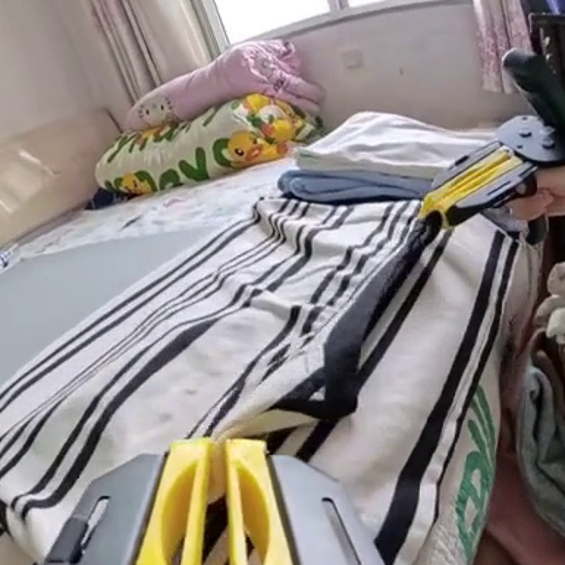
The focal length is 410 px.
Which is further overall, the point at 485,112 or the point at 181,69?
the point at 181,69

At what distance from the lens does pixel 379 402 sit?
29.5cm

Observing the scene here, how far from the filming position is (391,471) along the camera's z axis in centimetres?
25.1

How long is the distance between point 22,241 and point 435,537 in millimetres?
3240

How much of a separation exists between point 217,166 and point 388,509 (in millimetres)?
2070

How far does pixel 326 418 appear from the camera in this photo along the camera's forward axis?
270 millimetres

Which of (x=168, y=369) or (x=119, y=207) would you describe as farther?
(x=119, y=207)

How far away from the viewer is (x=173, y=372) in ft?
1.244

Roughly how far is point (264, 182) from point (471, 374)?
3.973 feet

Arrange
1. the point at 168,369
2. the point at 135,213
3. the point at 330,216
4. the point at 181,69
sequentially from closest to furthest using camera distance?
the point at 168,369
the point at 330,216
the point at 135,213
the point at 181,69

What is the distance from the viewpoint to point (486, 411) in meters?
0.371

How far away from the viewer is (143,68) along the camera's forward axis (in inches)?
116.13

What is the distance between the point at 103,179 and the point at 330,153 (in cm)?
223.2

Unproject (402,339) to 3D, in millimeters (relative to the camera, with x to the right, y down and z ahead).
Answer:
(108, 46, 365)

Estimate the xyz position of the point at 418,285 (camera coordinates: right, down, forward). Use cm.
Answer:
(14.8, -0.3, 45.1)

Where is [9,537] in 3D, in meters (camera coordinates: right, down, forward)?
(-0.210, 0.182, 0.224)

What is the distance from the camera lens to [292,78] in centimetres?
230.3

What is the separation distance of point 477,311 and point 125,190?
251.1 cm

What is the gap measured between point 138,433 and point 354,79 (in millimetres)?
2605

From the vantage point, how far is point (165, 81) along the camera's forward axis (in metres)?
2.946

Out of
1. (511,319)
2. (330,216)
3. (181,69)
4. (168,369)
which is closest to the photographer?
(168,369)

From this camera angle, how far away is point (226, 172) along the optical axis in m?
2.143

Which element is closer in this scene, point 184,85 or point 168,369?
point 168,369
